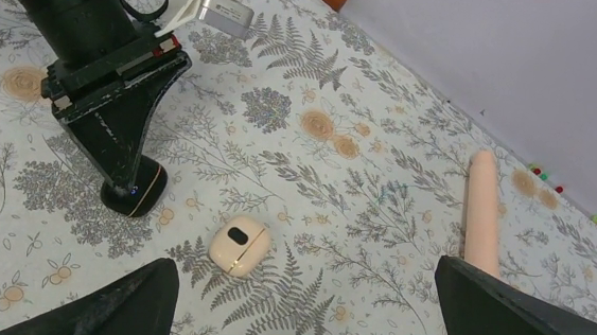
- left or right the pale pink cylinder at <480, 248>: right
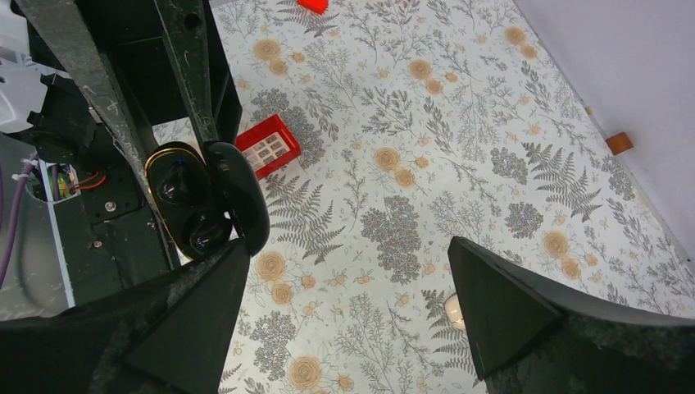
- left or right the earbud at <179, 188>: left
